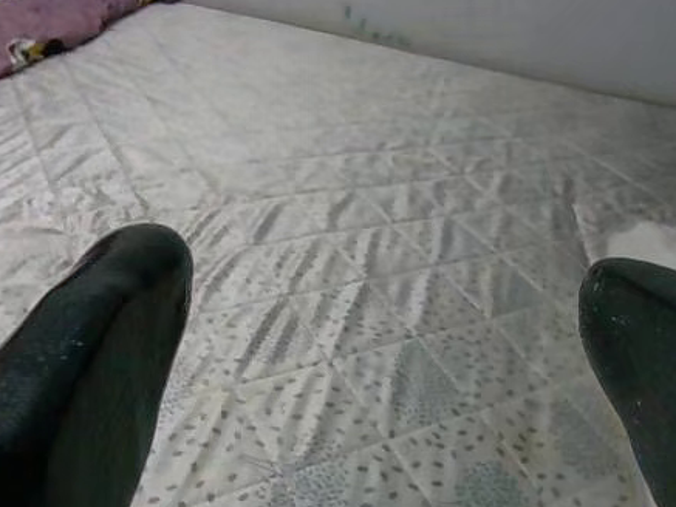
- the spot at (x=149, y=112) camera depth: 97.8 cm
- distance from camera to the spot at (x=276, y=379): 56.6 cm
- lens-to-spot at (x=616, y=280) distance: 9.2 cm
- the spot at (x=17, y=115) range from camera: 91.9 cm
